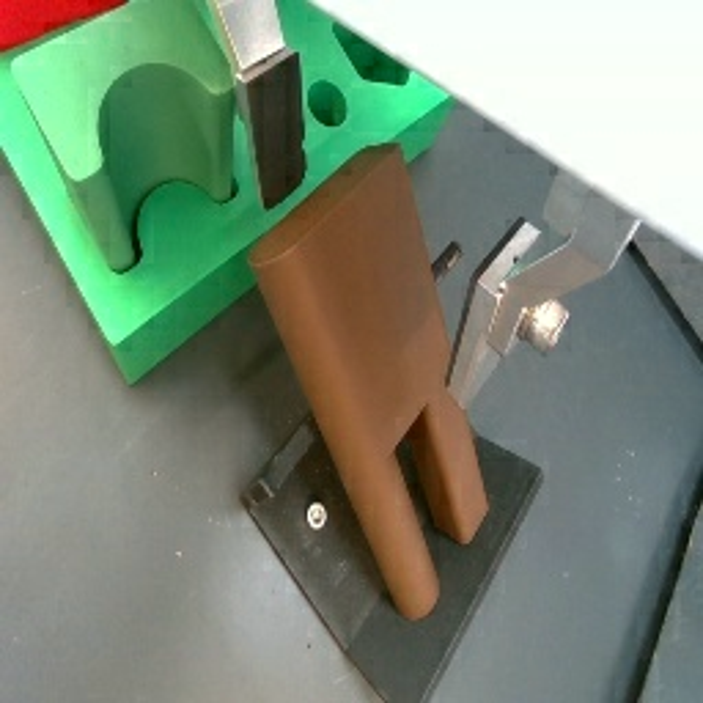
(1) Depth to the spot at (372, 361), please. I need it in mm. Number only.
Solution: 154
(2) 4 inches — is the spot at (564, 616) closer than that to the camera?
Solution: no
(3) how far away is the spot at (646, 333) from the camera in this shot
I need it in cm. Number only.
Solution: 33.8
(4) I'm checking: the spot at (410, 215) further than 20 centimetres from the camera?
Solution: no
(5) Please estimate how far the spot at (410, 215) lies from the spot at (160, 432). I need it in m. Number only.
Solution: 0.142
